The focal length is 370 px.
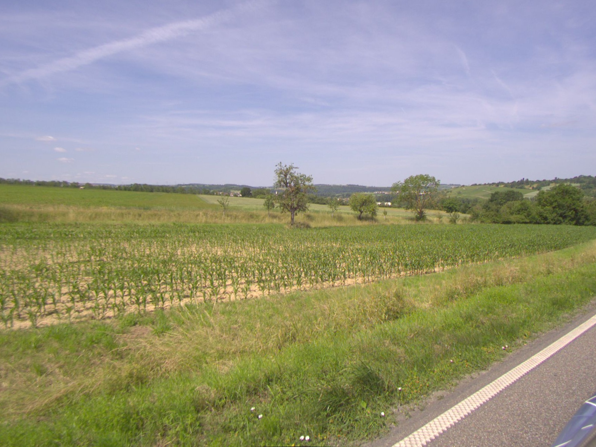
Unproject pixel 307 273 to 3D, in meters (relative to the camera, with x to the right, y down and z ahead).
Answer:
(0.34, 1.66, 12.65)

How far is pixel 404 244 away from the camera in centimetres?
2319

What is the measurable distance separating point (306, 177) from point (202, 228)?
14.4m

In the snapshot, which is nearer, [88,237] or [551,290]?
[551,290]

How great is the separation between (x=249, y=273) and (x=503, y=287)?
21.5ft

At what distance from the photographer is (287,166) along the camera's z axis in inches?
1510

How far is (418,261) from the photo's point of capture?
1412 cm

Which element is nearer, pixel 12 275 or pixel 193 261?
pixel 12 275

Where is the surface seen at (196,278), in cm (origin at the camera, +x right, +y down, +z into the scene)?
(-273, 143, 997)

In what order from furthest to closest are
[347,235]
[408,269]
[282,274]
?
[347,235] > [408,269] > [282,274]

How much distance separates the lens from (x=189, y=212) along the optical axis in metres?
45.5

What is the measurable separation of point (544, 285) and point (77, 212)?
121 ft

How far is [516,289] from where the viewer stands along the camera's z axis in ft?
25.5

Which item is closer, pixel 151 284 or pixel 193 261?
pixel 151 284

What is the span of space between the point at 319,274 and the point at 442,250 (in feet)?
35.7

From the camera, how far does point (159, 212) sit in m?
41.9

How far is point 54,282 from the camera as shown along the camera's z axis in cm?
959

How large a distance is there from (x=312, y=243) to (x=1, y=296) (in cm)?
1657

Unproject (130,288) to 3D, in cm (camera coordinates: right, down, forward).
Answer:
(-422, 158, 940)

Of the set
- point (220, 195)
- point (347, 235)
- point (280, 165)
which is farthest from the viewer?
point (220, 195)

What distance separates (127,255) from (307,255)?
6.89 m

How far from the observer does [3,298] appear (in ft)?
21.9

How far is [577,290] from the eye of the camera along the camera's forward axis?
7855 millimetres
